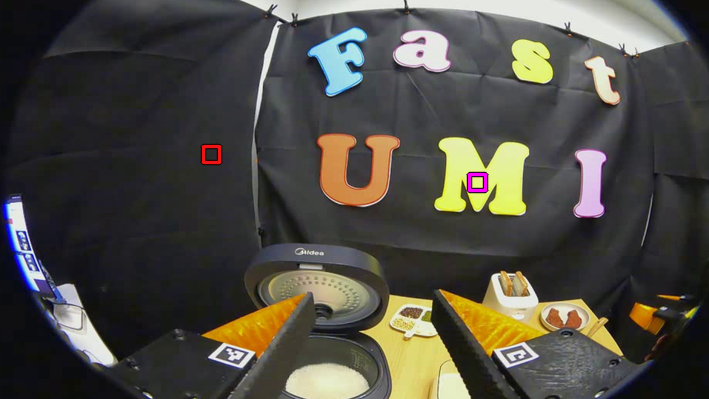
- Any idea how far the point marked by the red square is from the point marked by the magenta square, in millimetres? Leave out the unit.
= 954
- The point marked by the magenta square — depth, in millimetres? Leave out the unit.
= 763
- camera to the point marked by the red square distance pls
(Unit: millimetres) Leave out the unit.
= 771
